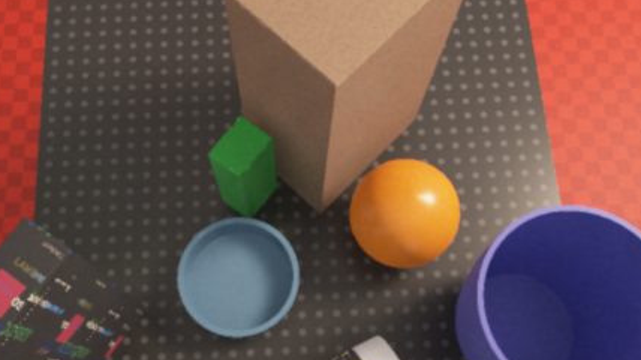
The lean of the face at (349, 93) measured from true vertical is 0 degrees.
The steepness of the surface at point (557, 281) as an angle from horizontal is 75 degrees.
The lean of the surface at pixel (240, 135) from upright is 90 degrees.
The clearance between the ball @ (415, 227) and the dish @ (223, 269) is 3 centimeters.
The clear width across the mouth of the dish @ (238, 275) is 6 centimeters.
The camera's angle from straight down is 21 degrees.
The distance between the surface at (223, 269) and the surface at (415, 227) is 11 centimeters.
